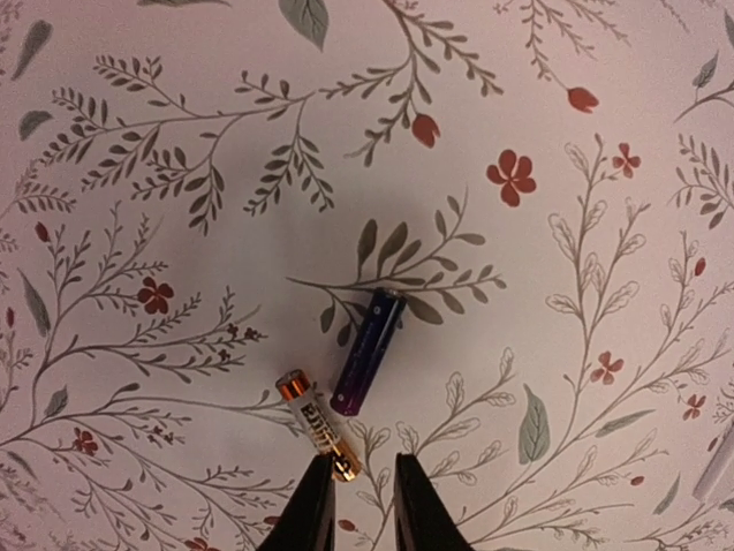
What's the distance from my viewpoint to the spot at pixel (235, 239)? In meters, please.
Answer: The depth is 0.122 m.
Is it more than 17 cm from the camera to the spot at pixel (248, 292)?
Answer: Nope
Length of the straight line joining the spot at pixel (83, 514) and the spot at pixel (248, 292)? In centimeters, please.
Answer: That's roughly 17.3 cm.
